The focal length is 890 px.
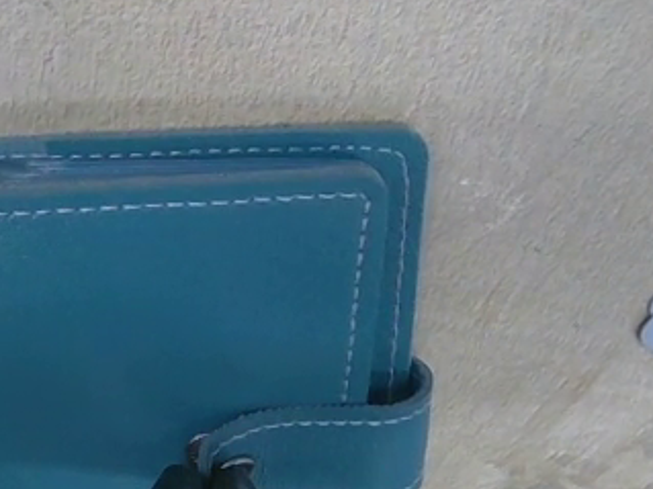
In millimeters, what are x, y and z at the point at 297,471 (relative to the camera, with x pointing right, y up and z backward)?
(-5, -39, -150)

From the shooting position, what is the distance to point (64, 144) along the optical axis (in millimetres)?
134

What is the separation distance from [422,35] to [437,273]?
40 millimetres

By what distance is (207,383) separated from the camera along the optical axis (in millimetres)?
143

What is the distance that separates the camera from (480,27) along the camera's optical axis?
0.139 meters

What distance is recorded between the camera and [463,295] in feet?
0.522

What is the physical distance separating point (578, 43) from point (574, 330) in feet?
0.170

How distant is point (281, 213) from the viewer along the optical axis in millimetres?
133

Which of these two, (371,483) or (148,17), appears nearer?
(148,17)

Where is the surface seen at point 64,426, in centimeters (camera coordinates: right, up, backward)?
(-4.4, -3.0, -14.3)

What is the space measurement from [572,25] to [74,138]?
7.6 centimetres

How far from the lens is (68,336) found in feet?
0.444

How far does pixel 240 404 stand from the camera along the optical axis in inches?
5.74

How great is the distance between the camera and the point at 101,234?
0.423 ft

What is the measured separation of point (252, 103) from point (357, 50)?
17mm

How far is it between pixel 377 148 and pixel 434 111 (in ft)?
0.035

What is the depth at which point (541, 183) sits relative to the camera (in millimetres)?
152

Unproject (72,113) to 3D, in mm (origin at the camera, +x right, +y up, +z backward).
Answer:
(-39, 20, -134)
